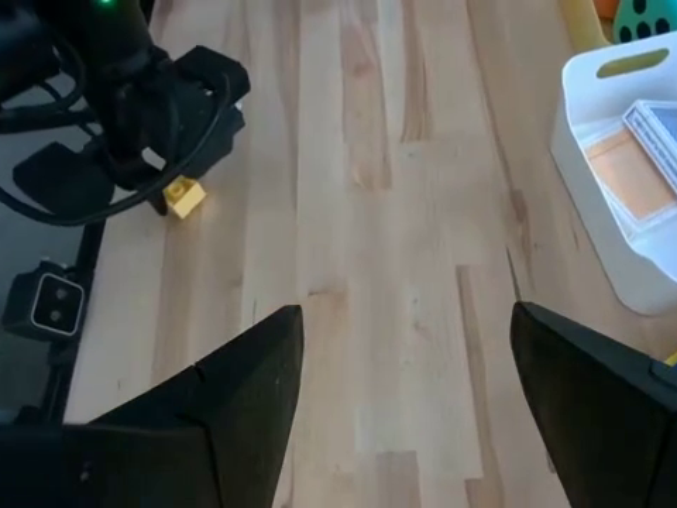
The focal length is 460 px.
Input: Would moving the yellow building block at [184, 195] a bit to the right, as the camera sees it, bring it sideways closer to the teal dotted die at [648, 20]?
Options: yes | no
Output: yes
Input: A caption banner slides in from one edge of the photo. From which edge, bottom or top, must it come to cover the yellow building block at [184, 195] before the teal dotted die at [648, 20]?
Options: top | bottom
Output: bottom
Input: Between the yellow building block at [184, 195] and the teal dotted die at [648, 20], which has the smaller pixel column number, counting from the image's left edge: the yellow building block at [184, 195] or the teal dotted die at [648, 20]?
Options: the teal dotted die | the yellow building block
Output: the yellow building block
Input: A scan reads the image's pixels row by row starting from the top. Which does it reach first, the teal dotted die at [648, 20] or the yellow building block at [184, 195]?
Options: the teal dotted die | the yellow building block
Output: the teal dotted die
